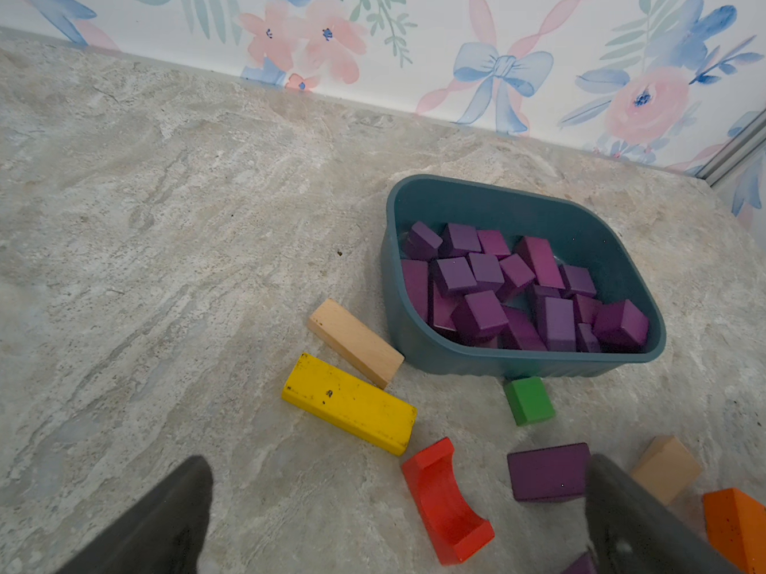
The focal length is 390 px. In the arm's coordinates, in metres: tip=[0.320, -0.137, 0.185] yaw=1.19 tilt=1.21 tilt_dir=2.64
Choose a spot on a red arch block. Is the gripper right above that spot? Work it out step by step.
Red arch block: at (459, 530)
Where the gripper would land: (307, 550)
Error right in the picture ~ 0.086 m
Error up in the picture ~ 0.009 m
Picture right, in the arm's axes = (cos(yaw), sin(yaw)) = (cos(1.19), sin(1.19)) = (0.372, 0.928)
Picture up, in the arm's axes = (-sin(yaw), cos(yaw)) = (-0.928, 0.372)
Move = error right * picture right + error up * picture up = 0.086 * (0.372, 0.928) + 0.009 * (-0.928, 0.372) = (0.024, 0.083) m
Target = tip + move = (0.320, -0.137) + (0.024, 0.083) = (0.344, -0.054) m
Distance to move = sqrt(0.024**2 + 0.083**2) = 0.086 m
Lined up (within 0.02 m)? 0.086 >= 0.02, so no
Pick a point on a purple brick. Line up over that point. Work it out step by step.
Purple brick: at (547, 472)
Where the gripper would land: (307, 550)
Error right in the picture ~ 0.154 m
Error up in the picture ~ 0.043 m
Picture right, in the arm's axes = (cos(yaw), sin(yaw)) = (cos(1.19), sin(1.19)) = (0.372, 0.928)
Picture up, in the arm's axes = (-sin(yaw), cos(yaw)) = (-0.928, 0.372)
Move = error right * picture right + error up * picture up = 0.154 * (0.372, 0.928) + 0.043 * (-0.928, 0.372) = (0.017, 0.159) m
Target = tip + move = (0.320, -0.137) + (0.017, 0.159) = (0.337, 0.022) m
Distance to move = sqrt(0.017**2 + 0.159**2) = 0.160 m
Lined up before the move (within 0.02 m)? 0.160 >= 0.02, so no
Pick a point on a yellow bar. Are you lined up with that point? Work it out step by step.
Yellow bar: at (321, 389)
Where the gripper would land: (307, 550)
Error right in the picture ~ -0.005 m (measured parallel to the ground, though from here the point appears right of the landing spot)
Error up in the picture ~ 0.081 m
Picture right, in the arm's axes = (cos(yaw), sin(yaw)) = (cos(1.19), sin(1.19)) = (0.372, 0.928)
Picture up, in the arm's axes = (-sin(yaw), cos(yaw)) = (-0.928, 0.372)
Move = error right * picture right + error up * picture up = -0.005 * (0.372, 0.928) + 0.081 * (-0.928, 0.372) = (-0.077, 0.025) m
Target = tip + move = (0.320, -0.137) + (-0.077, 0.025) = (0.243, -0.112) m
Distance to move = sqrt((-0.077)**2 + 0.025**2) = 0.081 m
Lined up (within 0.02 m)? 0.081 >= 0.02, so no
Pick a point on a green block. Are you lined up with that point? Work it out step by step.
Green block: at (531, 408)
Where the gripper would land: (307, 550)
Error right in the picture ~ 0.158 m
Error up in the picture ~ 0.087 m
Picture right, in the arm's axes = (cos(yaw), sin(yaw)) = (cos(1.19), sin(1.19)) = (0.372, 0.928)
Picture up, in the arm's axes = (-sin(yaw), cos(yaw)) = (-0.928, 0.372)
Move = error right * picture right + error up * picture up = 0.158 * (0.372, 0.928) + 0.087 * (-0.928, 0.372) = (-0.022, 0.179) m
Target = tip + move = (0.320, -0.137) + (-0.022, 0.179) = (0.298, 0.042) m
Distance to move = sqrt((-0.022)**2 + 0.179**2) = 0.180 m
Lined up (within 0.02 m)? 0.180 >= 0.02, so no
